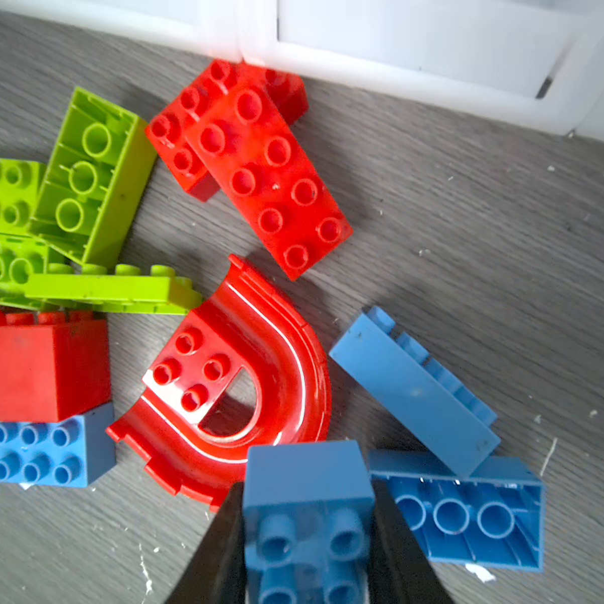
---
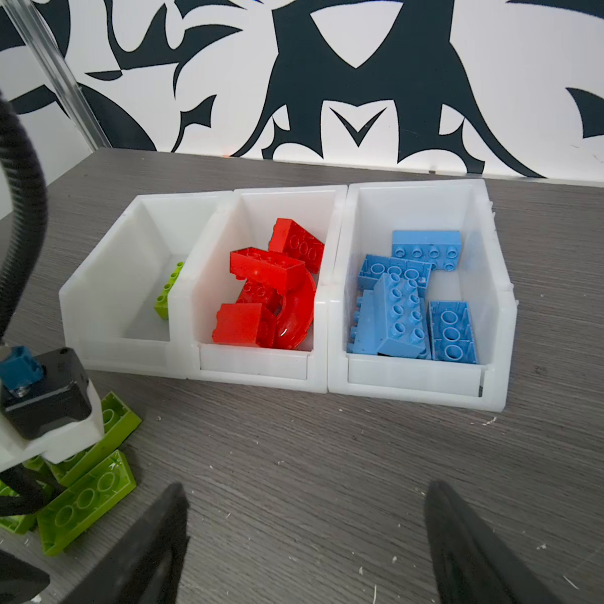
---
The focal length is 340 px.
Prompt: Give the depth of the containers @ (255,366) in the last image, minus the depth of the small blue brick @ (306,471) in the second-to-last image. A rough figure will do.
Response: 18 cm

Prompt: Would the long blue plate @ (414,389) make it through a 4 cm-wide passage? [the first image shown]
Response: yes

